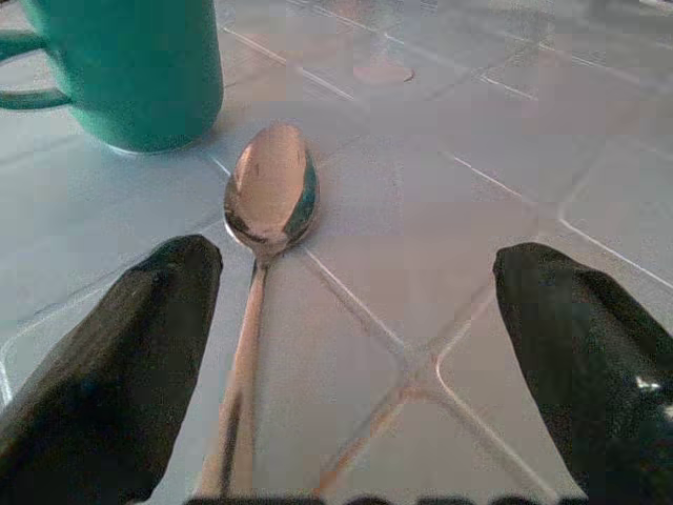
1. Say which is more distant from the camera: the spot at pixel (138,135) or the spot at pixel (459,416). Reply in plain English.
When the spot at pixel (138,135) and the spot at pixel (459,416) are compared by camera distance, the farther is the spot at pixel (138,135).
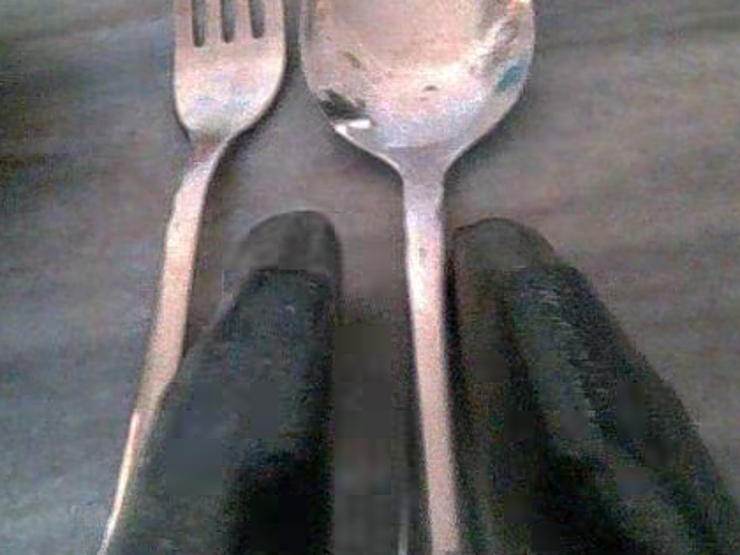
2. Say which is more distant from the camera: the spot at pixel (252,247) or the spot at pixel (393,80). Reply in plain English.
When the spot at pixel (252,247) and the spot at pixel (393,80) are compared by camera distance, the farther is the spot at pixel (393,80).
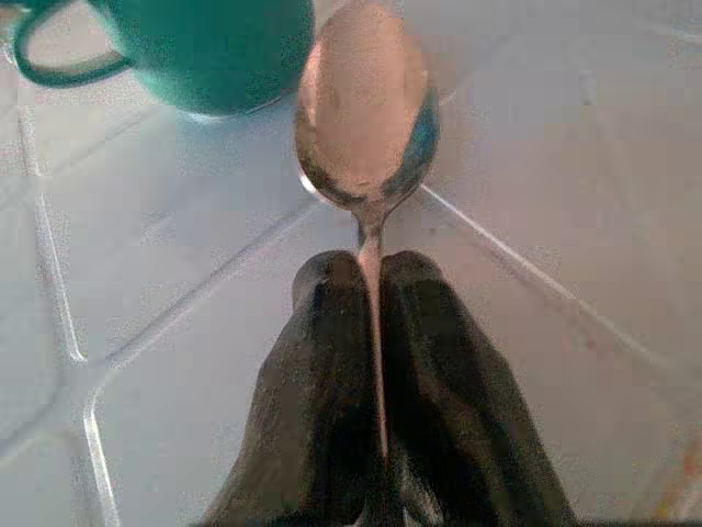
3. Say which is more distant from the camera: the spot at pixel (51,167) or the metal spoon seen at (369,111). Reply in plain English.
When the spot at pixel (51,167) and the metal spoon seen at (369,111) are compared by camera distance, the farther is the spot at pixel (51,167).
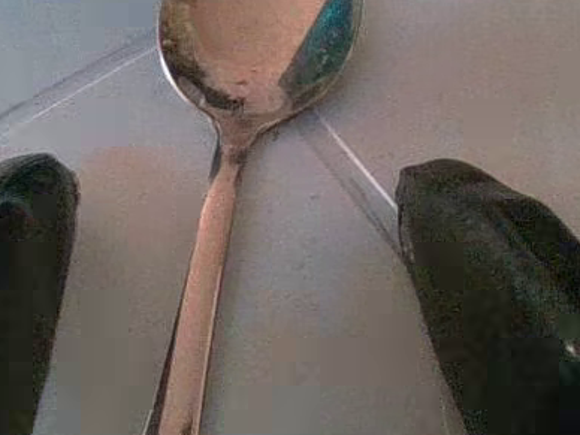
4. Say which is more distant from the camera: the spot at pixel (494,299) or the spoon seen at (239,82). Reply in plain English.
When the spot at pixel (494,299) and the spoon seen at (239,82) are compared by camera distance, the farther is the spoon seen at (239,82).
